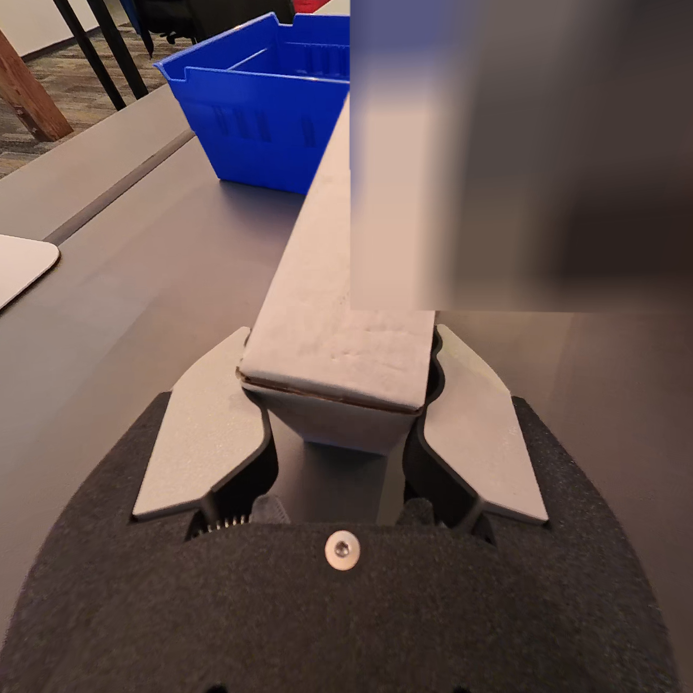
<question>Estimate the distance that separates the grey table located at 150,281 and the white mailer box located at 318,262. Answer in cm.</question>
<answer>Around 22.8 cm.</answer>
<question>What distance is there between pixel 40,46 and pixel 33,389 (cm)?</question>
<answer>Around 578.4 cm.</answer>
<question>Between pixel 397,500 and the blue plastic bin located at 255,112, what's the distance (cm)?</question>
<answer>Around 32.6 cm.</answer>
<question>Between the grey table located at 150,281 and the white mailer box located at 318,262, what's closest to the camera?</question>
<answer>The white mailer box.</answer>
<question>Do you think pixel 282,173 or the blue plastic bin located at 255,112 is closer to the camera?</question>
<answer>The blue plastic bin located at 255,112.</answer>
